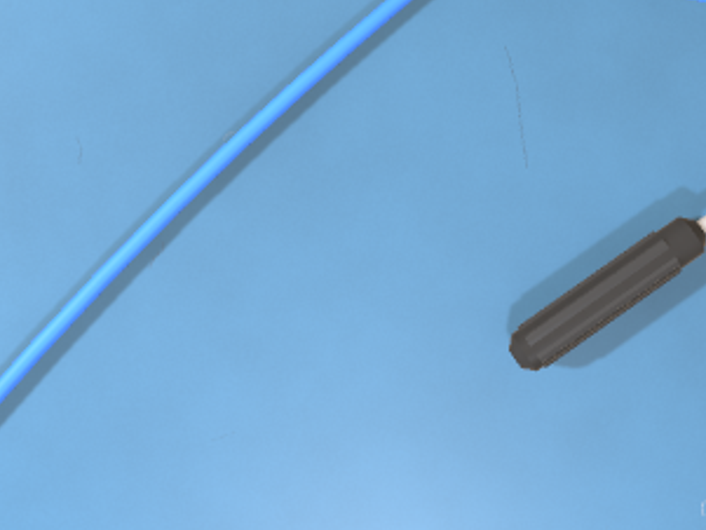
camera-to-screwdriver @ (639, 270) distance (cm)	25.8
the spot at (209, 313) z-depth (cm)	27.0
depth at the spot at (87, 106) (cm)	26.1
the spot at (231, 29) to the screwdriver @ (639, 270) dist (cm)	11.5
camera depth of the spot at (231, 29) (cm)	25.8
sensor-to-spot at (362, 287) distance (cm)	27.0
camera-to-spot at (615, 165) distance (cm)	26.5
